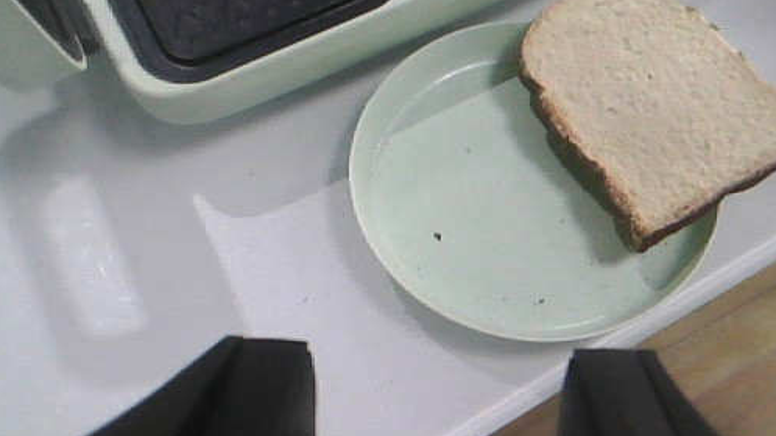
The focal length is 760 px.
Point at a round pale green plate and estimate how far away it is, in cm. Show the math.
Position in the image: (479, 223)
Opposite edges: (385, 80), (629, 320)
Span in the image = √((629 - 385)² + (320 - 80)²) = 342 px
Actual span ≈ 17.5 cm
Depth = focal length · actual span / span in the image = 760 · 17.5 / 342 = 38.9 cm
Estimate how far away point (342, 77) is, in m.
0.431
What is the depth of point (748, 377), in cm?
117.3
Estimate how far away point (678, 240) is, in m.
0.384
